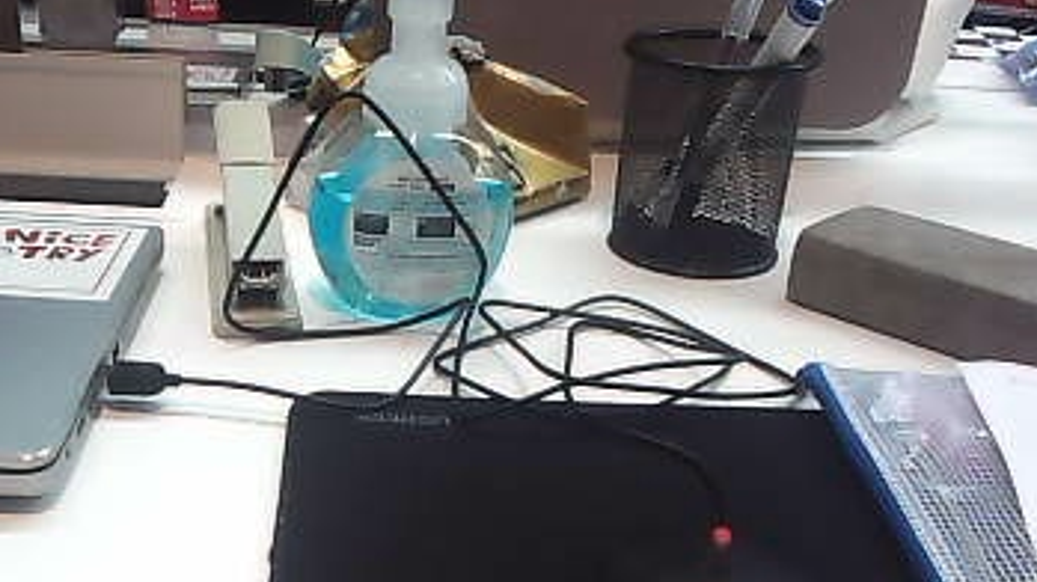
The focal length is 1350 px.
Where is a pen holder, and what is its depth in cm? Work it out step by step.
Position in the image: (711, 126)
Edge pixels: (623, 139), (789, 169)
Span in the image = √((789 − 623)² + (169 − 139)²) = 169 px
Real span ≈ 8.0 cm
Distance from the camera = focal length × real span / span in the image = 1350 × 8.0 / 169 = 63.9 cm
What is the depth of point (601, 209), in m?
0.731
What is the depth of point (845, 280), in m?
0.595
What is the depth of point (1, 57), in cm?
75.5
